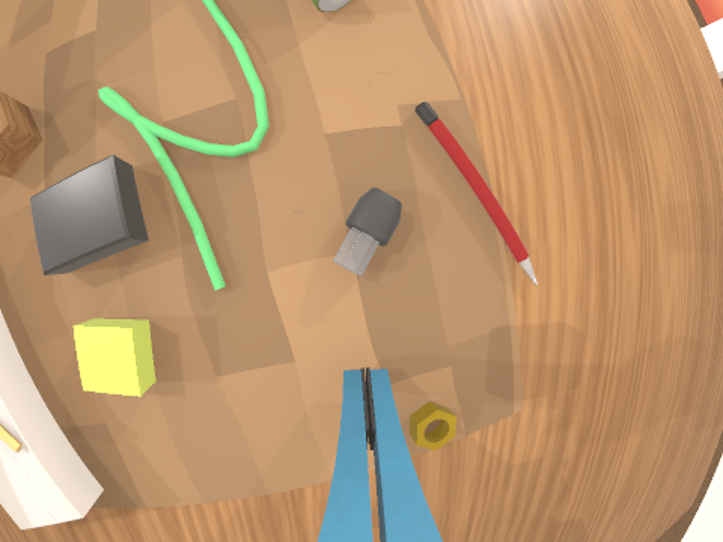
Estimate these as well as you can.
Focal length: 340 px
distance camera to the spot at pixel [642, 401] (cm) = 19.2
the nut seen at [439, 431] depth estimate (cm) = 14.9
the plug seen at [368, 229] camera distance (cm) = 12.6
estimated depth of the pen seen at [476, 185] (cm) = 14.3
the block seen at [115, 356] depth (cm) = 10.5
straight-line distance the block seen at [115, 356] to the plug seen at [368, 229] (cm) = 11.0
